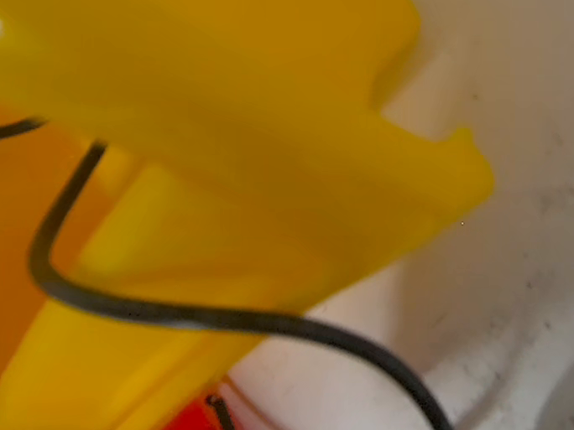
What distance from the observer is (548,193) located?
0.08 m

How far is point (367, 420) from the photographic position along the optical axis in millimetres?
119

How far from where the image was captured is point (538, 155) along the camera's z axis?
0.07 metres

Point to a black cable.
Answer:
(235,318)

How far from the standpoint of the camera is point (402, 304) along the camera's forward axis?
10.3 centimetres

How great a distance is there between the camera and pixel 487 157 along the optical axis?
81mm

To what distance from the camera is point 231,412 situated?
0.15m

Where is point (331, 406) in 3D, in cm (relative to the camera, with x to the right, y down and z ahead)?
(1.1, 3.8, 12.6)

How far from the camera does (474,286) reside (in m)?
0.09

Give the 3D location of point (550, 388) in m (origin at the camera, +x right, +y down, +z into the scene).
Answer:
(0.042, 0.026, 0.085)

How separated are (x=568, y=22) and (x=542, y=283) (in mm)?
37

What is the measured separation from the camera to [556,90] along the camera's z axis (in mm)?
70
